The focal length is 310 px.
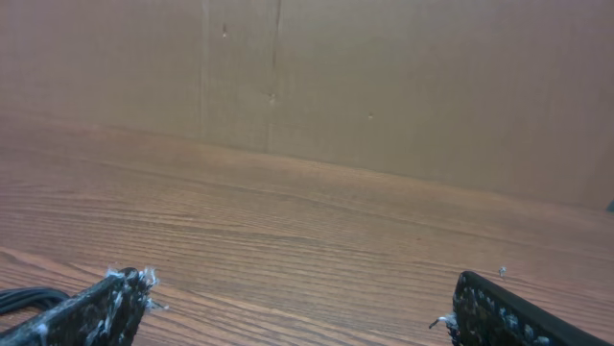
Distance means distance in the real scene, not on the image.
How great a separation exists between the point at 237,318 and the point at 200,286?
56 mm

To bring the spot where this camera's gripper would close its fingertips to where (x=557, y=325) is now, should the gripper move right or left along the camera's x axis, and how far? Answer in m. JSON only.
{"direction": "right", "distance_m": 0.052}

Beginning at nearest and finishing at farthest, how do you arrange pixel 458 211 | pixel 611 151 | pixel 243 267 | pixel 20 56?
pixel 243 267
pixel 458 211
pixel 611 151
pixel 20 56

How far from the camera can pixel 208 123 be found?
645 mm

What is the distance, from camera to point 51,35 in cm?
62.5

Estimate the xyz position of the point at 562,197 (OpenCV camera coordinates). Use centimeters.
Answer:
(49.4, 5.0, 58.9)

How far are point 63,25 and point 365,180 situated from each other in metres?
0.67

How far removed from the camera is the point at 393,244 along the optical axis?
0.41m

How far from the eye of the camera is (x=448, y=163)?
59.8 centimetres

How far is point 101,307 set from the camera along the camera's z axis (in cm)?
7.2

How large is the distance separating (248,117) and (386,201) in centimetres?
31.3

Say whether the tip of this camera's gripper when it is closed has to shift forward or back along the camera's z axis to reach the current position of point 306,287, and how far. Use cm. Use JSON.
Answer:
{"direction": "forward", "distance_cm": 23.6}

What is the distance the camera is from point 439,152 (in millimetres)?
591

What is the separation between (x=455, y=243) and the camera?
428 millimetres

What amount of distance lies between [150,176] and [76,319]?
1.602 ft

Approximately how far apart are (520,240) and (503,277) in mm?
109

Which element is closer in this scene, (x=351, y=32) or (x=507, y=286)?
(x=507, y=286)

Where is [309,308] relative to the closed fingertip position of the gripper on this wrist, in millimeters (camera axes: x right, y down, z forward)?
(5, 101, 211)

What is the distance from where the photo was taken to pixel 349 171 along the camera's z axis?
0.61 metres

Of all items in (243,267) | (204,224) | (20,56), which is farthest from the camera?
(20,56)

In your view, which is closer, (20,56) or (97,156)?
(97,156)

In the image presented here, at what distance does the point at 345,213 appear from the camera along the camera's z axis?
468mm

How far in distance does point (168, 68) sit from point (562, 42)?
69.4cm

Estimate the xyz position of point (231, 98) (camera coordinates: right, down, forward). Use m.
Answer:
(-0.144, -0.144, 0.617)

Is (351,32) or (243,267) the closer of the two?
(243,267)

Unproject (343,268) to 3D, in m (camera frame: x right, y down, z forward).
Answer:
(0.046, 0.113, 0.362)

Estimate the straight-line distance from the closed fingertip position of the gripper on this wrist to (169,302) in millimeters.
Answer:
255
